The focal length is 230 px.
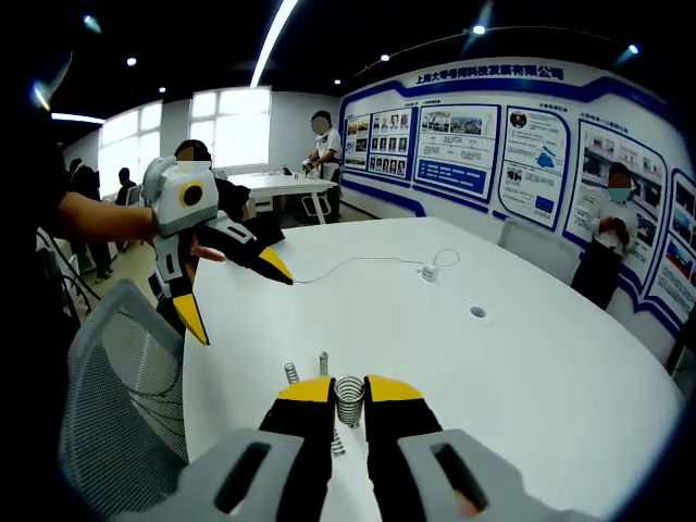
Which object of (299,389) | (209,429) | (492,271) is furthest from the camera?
(492,271)

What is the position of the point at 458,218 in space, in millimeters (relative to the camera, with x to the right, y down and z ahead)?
(1211, -584, 2372)

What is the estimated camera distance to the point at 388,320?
44.2 cm

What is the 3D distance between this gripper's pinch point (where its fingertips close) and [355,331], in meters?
0.287

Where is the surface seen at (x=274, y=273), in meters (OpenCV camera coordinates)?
(-0.082, 0.005, 0.233)

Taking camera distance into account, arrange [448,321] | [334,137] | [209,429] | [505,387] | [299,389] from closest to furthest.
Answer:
[299,389]
[209,429]
[505,387]
[448,321]
[334,137]

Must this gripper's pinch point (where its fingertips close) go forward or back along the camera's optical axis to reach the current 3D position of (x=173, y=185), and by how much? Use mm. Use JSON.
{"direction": "forward", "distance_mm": 32}

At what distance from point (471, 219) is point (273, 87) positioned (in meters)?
4.360

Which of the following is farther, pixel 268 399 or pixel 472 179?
pixel 472 179

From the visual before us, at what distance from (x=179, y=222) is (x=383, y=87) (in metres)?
3.934

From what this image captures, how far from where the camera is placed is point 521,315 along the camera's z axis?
0.460m

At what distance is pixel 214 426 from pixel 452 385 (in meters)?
0.351

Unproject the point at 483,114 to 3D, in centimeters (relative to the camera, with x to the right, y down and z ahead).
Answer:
(133.6, -157.3, 165.1)

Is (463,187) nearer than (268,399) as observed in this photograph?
No

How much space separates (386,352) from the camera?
36.5 centimetres

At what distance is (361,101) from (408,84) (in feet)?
4.268

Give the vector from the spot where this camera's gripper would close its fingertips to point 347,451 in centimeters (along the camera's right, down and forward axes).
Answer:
(-1.0, 15.6, 8.4)

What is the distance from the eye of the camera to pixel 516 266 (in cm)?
73.1

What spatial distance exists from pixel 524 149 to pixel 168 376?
2.533 m

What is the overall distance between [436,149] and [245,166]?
3.564 metres

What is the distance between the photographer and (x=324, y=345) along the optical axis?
0.372m

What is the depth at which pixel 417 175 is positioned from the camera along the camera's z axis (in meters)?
2.785

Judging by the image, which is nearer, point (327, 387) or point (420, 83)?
point (327, 387)

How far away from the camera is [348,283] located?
1.825ft

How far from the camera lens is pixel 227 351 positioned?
330mm

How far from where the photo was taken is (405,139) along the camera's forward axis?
2.778m

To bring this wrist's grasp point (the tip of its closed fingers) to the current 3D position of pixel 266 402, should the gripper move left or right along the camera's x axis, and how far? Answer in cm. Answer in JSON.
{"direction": "left", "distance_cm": 12.0}
